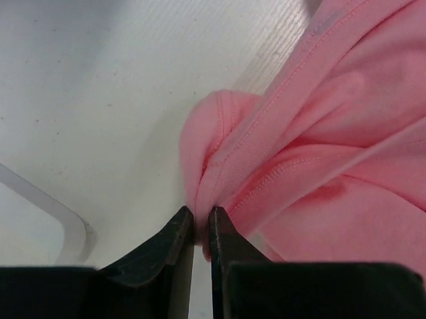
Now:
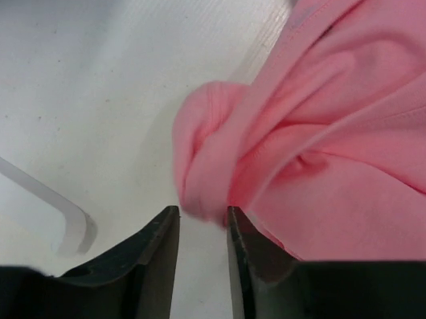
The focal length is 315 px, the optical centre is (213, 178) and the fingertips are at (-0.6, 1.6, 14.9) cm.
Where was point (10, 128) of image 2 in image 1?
[7, 131]
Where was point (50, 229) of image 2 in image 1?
[48, 238]
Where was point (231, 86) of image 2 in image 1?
[241, 96]
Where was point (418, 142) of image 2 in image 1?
out of view
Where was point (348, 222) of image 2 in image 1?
[363, 249]
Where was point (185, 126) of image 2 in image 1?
[194, 135]
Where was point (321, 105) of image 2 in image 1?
[342, 123]
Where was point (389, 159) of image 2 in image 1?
[410, 185]
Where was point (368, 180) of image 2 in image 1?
[386, 205]
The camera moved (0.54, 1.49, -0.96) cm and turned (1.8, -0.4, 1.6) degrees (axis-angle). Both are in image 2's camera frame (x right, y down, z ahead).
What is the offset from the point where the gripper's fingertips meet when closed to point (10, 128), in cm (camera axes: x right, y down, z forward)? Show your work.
Same point in image 1: (7, 131)
Lens distortion: small
Without the rotation = (7, 131) rotated by (-1.8, 0.4, -1.6) degrees = (10, 147)
Disparity in y = 147 - 128 = 19 px
Pixels from centre = 147 - 178 = -31 px
Depth = (focal length * move down - pixels from centre * move ahead) / disparity = (315 * 1.49 - (-31) * (-0.96)) / 19 = (469.35 - 29.76) / 19 = 439.59 / 19 = 23.1 cm
Right of the camera ≈ -15.1 cm
Down from the camera ≈ -3.7 cm
From the fingertips = (right, down, depth) - fingertips = (-15.1, -3.7, 23.1) - (-0.6, 1.6, 14.9) = (-14.5, -5.3, 8.2) cm
Between the fingers? no
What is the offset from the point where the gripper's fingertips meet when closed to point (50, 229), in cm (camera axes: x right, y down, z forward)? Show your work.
Same point in image 1: (48, 238)
Lens distortion: small
Without the rotation = (48, 238) rotated by (-1.8, 0.4, -1.6) degrees = (52, 253)
Disparity in y = 253 - 229 = 24 px
Pixels from centre = 253 - 178 = 75 px
Depth = (focal length * move down - pixels from centre * move ahead) / disparity = (315 * 1.49 - 75 * (-0.96)) / 24 = (469.35 - (-72)) / 24 = 541.35 / 24 = 22.6 cm
Right of the camera ≈ -11.9 cm
Down from the camera ≈ 3.7 cm
From the fingertips = (right, down, depth) - fingertips = (-11.9, 3.7, 22.6) - (-0.6, 1.6, 14.9) = (-11.3, 2.1, 7.7) cm
Between the fingers? no
